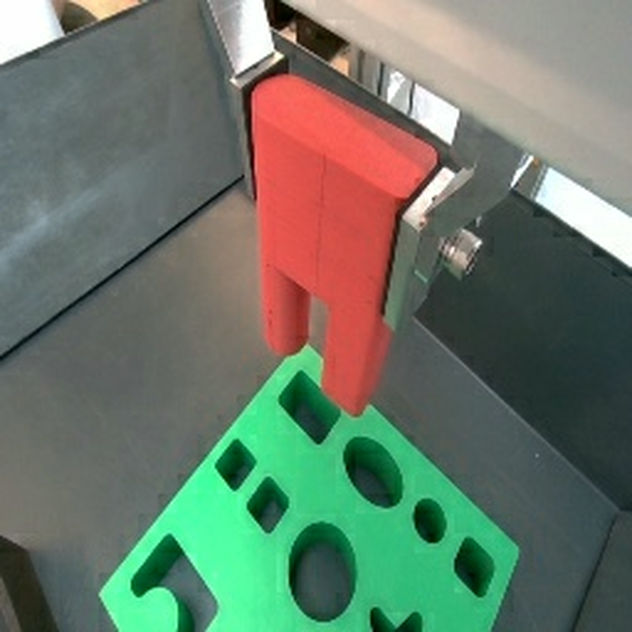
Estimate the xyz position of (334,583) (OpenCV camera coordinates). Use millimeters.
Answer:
(22, 176, 334)

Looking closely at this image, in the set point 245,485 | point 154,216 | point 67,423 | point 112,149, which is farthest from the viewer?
point 154,216

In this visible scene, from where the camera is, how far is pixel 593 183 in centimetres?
6.5

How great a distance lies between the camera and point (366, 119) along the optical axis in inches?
4.80

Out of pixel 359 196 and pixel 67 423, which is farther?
pixel 67 423

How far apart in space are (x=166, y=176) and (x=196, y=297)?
14.4 cm

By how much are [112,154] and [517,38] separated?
1.701 ft

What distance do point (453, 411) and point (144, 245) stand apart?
417 millimetres

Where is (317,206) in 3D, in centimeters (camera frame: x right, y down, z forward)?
(0.3, -2.7, 12.5)

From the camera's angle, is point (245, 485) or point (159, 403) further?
point (159, 403)

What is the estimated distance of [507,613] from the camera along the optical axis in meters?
0.326

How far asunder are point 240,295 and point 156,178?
173 millimetres

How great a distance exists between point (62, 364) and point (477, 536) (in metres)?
0.442

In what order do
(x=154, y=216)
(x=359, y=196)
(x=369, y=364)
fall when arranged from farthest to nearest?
(x=154, y=216) → (x=369, y=364) → (x=359, y=196)

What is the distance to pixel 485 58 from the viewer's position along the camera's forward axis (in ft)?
0.220

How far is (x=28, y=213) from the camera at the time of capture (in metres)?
0.436

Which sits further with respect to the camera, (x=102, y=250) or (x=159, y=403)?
(x=102, y=250)

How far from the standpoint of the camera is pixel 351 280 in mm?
131

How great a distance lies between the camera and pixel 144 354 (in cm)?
44.1

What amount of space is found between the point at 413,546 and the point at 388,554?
0.021 m

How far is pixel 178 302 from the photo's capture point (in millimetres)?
477

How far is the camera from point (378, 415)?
1.167ft

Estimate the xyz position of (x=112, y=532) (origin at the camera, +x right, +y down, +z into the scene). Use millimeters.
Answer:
(-180, 149, 351)
